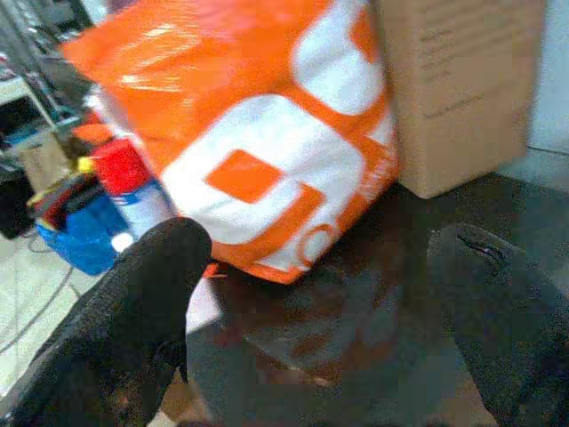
Q1. When you look at this photo, can you tell me which of the two, the surface at <133, 303> or the surface at <498, 175>, is positioned farther away from the camera that took it? Tell me briefly.
A1. My answer is the surface at <498, 175>.

Q2. What's the as-the-crow-flies distance from the surface at <372, 330> to the surface at <133, 303>? Tell me briefly.
A2. Close to 33.5cm.

Q3. Looking at this photo, would you say the surface at <548, 228> is nearer to the camera than the surface at <480, 318>? Yes or no?
A3. no

Q4. Depth estimate for the surface at <392, 222>, please. Tell me briefly.
A4. It's 47.6cm away.

Q5. How far away from the viewer does the surface at <372, 330> sit? Tell me briefly.
A5. Looks like 36.5cm.

Q6. is the surface at <421, 87> further away than 69cm from cam
Yes or no?
A6. no

Q7. If I drew a straight line from the surface at <392, 222> to the surface at <548, 228>, how long would it be? Tell me briefly.
A7. Around 17.3cm, point to point.

